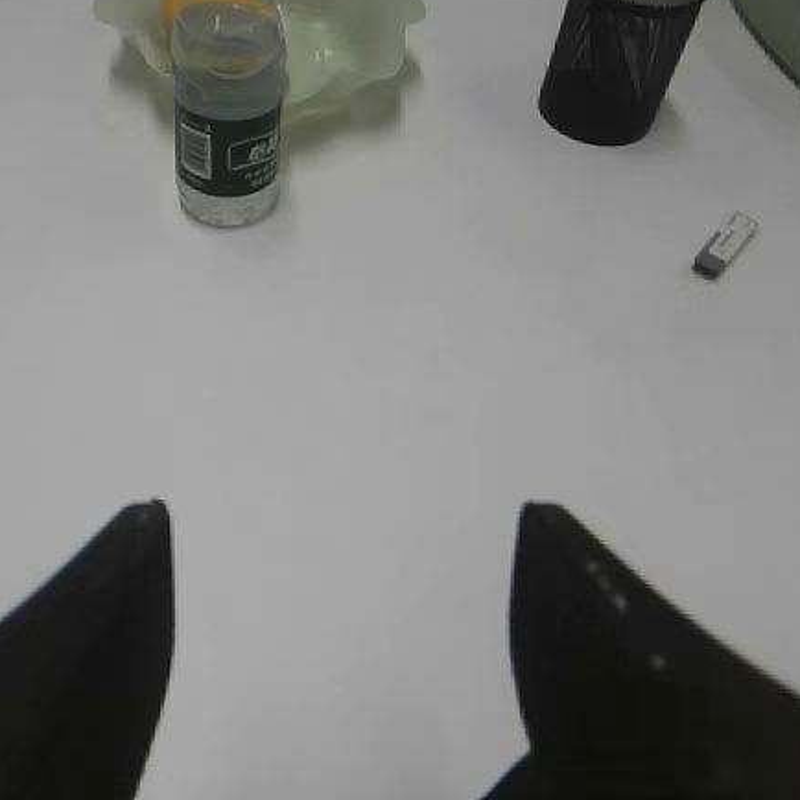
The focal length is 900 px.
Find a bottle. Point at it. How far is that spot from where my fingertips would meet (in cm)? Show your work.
Where the fingertips would meet: pixel (342, 593), depth ≈ 12.0 cm
Bottle: pixel (229, 34), depth ≈ 45.0 cm
Forward = object depth - fingertip depth = 45.0 - 12.0 = 33.0 cm
Right of the fingertips ≈ -4.8 cm
Down from the fingertips ≈ -18.0 cm
Total distance = √(forward² + right² + down²) = √(33.0² + (-4.8)² + (-18.0)²) = 37.9 cm
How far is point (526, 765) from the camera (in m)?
0.341
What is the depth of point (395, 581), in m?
0.384
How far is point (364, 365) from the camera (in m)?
0.461
